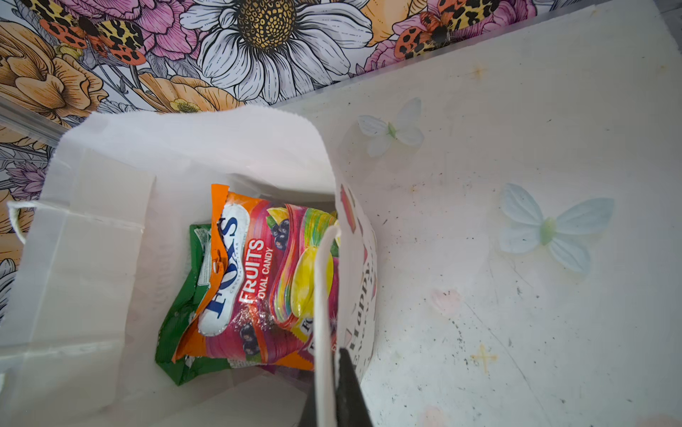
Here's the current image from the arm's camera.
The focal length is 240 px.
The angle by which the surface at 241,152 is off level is 88°.
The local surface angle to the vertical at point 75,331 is 8°.
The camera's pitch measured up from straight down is 27°.
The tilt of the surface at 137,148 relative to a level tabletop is 87°.
